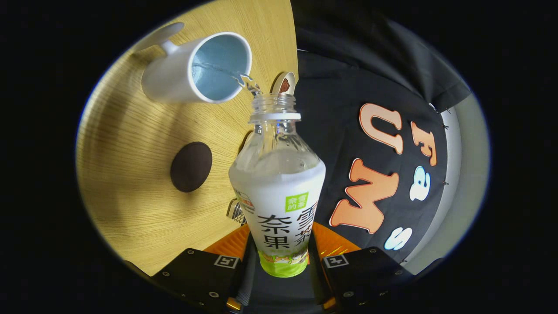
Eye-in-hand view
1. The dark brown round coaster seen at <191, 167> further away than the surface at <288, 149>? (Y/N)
Y
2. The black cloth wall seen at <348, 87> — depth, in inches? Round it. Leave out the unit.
24
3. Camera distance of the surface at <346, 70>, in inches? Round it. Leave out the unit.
24
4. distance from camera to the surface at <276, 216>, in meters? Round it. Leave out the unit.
0.08
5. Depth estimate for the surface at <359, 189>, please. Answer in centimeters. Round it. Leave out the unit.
51
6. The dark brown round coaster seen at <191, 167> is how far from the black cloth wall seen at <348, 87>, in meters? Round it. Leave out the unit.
0.80
